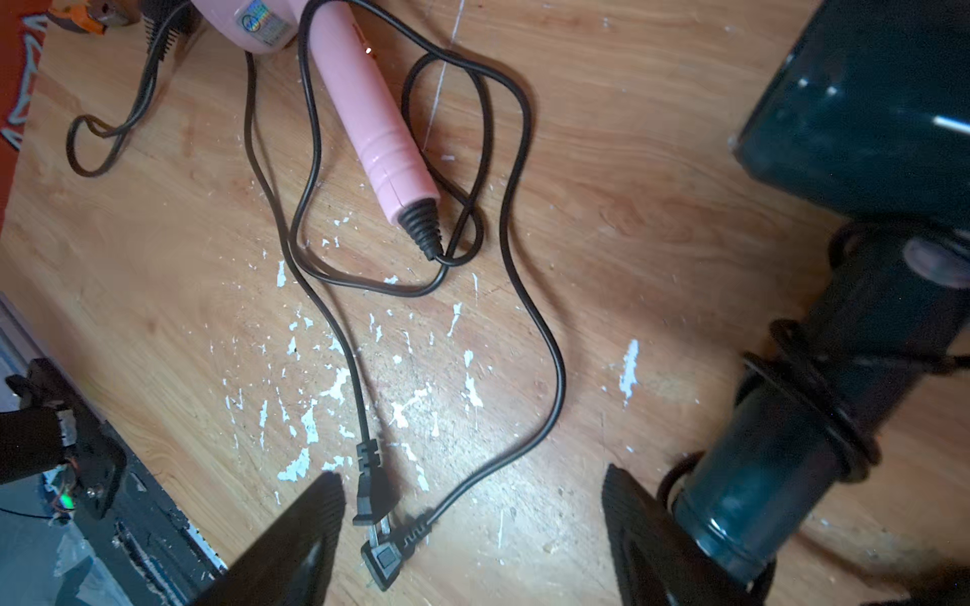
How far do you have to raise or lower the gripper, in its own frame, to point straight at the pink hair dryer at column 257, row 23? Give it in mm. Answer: Up 139 mm
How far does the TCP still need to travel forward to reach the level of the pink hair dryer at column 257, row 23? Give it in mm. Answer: 217 mm
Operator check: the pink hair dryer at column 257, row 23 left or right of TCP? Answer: Left
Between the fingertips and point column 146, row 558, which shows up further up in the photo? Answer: The fingertips
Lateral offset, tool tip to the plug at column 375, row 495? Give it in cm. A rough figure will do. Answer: Left 6 cm
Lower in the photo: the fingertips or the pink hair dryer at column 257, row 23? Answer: The fingertips
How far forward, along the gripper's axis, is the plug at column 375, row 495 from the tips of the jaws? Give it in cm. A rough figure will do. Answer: 7 cm
